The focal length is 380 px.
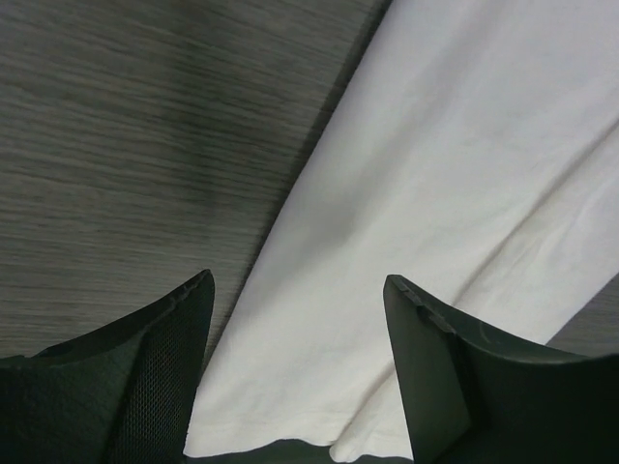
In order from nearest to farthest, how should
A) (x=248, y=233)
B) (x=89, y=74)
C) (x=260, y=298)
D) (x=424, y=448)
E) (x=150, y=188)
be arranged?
1. (x=424, y=448)
2. (x=89, y=74)
3. (x=150, y=188)
4. (x=248, y=233)
5. (x=260, y=298)

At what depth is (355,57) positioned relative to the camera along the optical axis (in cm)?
14.4

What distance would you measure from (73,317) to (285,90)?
13.5 centimetres

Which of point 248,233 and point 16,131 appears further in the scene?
point 248,233

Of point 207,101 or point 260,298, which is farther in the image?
point 260,298

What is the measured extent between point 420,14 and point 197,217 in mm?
118

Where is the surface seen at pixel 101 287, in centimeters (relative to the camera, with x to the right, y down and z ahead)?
(-9.1, 2.3, 16.4)

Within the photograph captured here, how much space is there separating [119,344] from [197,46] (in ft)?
0.33

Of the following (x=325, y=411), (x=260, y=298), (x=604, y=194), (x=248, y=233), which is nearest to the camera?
(x=248, y=233)

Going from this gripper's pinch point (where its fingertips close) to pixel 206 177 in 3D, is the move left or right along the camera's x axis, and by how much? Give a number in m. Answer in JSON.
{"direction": "left", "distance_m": 0.038}

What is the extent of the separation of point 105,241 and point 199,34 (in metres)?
0.09

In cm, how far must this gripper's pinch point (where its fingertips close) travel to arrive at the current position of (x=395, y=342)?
4.2

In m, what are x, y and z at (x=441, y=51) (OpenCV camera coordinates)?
(0.053, -0.073, 0.151)

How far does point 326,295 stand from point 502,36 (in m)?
0.14

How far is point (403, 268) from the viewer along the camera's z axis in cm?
20.6

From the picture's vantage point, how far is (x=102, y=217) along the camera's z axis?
0.15 m

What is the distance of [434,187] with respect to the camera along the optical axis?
184mm

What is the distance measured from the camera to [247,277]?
7.18 inches

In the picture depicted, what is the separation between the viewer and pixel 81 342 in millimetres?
81

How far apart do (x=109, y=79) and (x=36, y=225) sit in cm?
6.4

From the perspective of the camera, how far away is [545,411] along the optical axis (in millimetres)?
55

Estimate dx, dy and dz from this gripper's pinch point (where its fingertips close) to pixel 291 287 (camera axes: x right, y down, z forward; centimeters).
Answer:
(-0.6, 0.9, 4.3)

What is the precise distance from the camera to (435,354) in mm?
93

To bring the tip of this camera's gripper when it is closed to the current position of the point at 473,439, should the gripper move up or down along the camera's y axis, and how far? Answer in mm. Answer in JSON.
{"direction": "down", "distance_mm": 22}

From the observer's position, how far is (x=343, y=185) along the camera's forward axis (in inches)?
6.68

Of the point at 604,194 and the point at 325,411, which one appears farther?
the point at 325,411

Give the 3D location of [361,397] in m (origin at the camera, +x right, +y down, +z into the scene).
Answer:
(0.035, 0.111, 0.257)
